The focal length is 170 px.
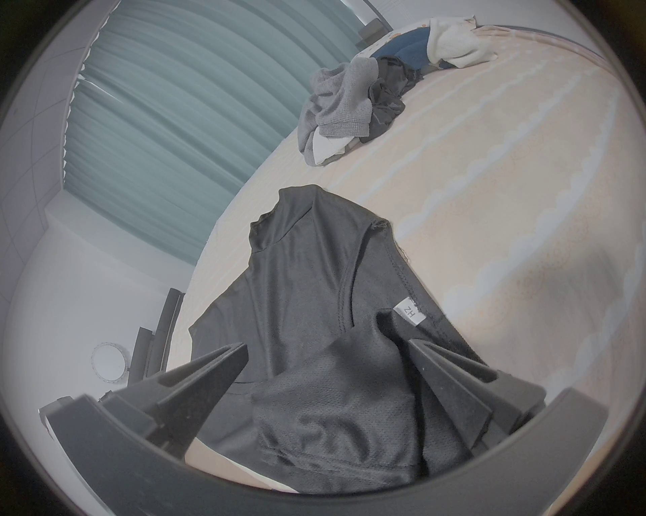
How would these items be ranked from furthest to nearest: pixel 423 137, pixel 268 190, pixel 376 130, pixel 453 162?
pixel 268 190, pixel 376 130, pixel 423 137, pixel 453 162

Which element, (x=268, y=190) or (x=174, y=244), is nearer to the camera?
(x=268, y=190)

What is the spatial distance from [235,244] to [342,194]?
42.7cm

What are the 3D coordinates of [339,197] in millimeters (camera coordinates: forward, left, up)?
(217, -22, 78)

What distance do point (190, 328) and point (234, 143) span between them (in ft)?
4.742

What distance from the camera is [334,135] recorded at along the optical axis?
0.825 feet

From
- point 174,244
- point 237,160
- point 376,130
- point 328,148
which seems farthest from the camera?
point 174,244

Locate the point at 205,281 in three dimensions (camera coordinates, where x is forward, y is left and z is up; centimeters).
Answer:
(64.2, 49.3, -9.8)

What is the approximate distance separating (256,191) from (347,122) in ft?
1.818

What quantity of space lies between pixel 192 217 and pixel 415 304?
223.9 cm

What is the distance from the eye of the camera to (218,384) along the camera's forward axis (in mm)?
60

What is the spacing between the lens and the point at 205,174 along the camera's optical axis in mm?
1350

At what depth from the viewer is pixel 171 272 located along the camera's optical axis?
6.379 feet

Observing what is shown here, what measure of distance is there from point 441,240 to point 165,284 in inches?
111.12

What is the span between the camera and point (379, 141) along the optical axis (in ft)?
0.760

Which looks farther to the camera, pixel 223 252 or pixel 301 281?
pixel 223 252

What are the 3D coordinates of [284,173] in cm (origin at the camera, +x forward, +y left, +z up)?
(50.6, 11.9, 26.5)

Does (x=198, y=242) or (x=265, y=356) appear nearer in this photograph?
(x=265, y=356)

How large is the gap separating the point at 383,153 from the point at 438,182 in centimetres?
10.9

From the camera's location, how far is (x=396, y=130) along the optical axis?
0.214m

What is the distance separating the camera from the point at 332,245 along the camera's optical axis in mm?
188

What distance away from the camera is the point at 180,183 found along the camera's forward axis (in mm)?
1345

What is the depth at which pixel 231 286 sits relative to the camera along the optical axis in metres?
0.356
